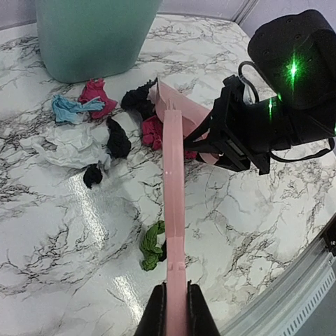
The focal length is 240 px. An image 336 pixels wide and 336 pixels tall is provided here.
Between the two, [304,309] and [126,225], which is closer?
[126,225]

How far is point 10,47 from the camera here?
373 mm

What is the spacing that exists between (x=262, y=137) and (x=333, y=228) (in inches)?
15.98

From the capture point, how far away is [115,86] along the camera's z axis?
0.41m

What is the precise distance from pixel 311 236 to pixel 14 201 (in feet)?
1.78

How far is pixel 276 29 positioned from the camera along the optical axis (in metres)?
0.14

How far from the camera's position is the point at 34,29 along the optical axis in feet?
1.35

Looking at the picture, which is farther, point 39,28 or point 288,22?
point 39,28

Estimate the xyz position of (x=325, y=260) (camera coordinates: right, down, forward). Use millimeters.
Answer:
(348, 203, 414)

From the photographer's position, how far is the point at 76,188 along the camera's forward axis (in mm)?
314

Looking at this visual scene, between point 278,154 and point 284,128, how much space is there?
310mm

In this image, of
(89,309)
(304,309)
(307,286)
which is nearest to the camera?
(89,309)

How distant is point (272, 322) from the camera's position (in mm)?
317

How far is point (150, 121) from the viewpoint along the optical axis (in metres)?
0.37

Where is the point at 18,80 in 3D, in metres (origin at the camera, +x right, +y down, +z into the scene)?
(-0.272, -0.160, 0.351)

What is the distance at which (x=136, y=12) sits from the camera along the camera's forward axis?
0.30 metres

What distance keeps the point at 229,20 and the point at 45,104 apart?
73.6 centimetres
